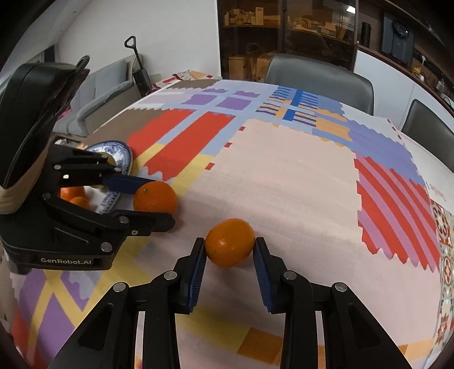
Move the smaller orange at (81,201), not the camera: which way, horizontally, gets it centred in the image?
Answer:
right
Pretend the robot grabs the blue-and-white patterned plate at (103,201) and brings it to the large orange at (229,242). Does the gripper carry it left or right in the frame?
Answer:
right
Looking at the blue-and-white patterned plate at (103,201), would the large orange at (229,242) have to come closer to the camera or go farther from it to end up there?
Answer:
farther
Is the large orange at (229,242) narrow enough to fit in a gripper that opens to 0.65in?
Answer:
no
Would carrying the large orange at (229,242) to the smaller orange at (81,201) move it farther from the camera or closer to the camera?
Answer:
farther
